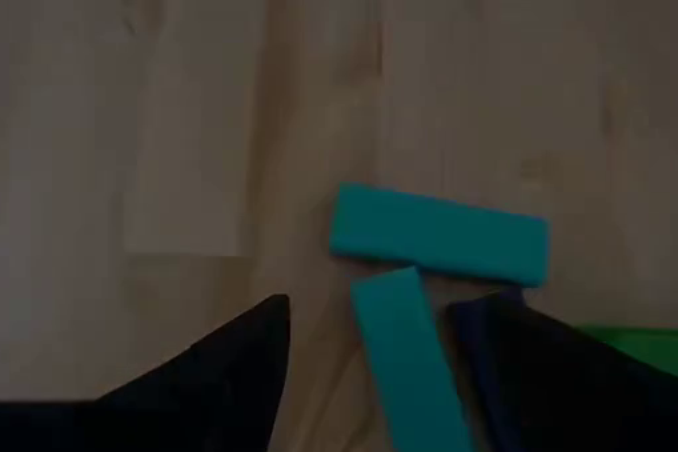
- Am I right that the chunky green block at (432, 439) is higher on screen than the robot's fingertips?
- No.
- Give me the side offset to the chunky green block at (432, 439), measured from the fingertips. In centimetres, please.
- About 1.5 centimetres to the right.
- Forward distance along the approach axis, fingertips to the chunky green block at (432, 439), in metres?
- Still 0.010 metres.
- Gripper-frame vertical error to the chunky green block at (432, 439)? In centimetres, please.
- Shift 4.9 centimetres down.
